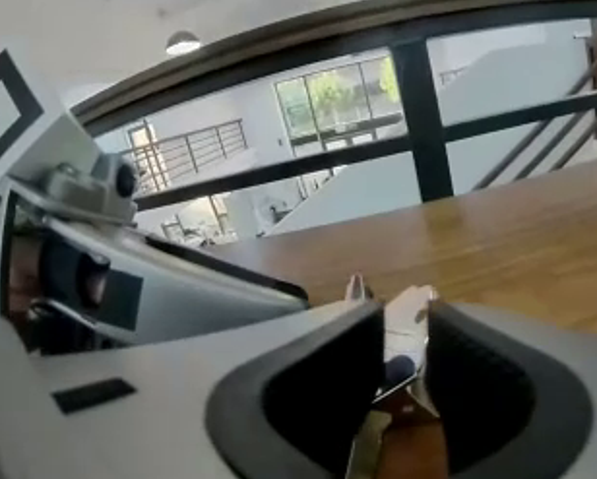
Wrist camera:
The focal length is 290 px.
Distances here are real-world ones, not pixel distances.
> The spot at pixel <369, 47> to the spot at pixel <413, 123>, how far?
~14.2 centimetres
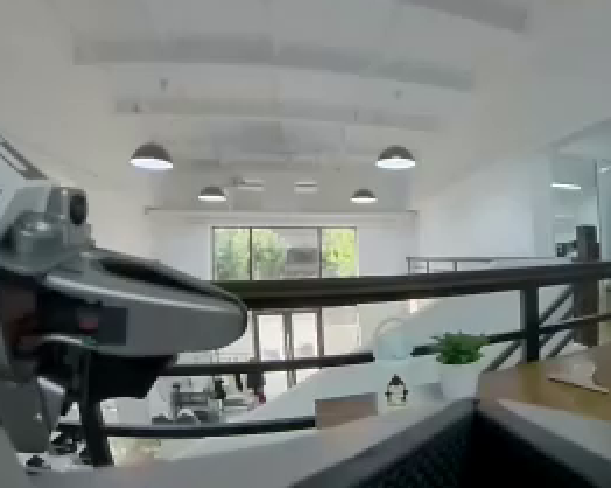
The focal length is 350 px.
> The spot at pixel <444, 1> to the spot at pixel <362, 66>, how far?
~155.8 centimetres
